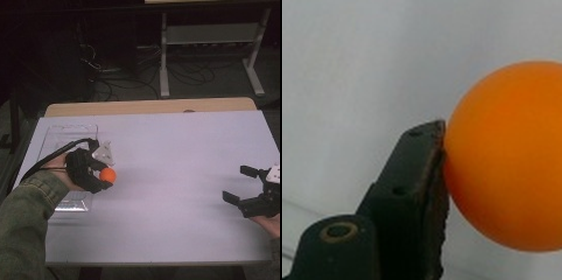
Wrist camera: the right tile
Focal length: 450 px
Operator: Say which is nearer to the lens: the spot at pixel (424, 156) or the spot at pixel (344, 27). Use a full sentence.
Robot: Depth-wise, of the spot at pixel (424, 156) and the spot at pixel (344, 27), the nearer is the spot at pixel (424, 156).
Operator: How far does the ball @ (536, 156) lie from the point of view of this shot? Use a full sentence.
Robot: The ball @ (536, 156) is at a depth of 0.072 metres.
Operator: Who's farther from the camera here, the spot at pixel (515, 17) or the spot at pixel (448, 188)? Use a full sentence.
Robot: When the spot at pixel (515, 17) and the spot at pixel (448, 188) are compared by camera distance, the farther is the spot at pixel (515, 17).
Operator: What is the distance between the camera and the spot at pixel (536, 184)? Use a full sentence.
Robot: The depth of the spot at pixel (536, 184) is 0.072 metres.
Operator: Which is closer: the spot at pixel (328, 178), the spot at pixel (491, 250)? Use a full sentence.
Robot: In the depth comparison of the spot at pixel (328, 178) and the spot at pixel (491, 250), the closer one is the spot at pixel (491, 250).
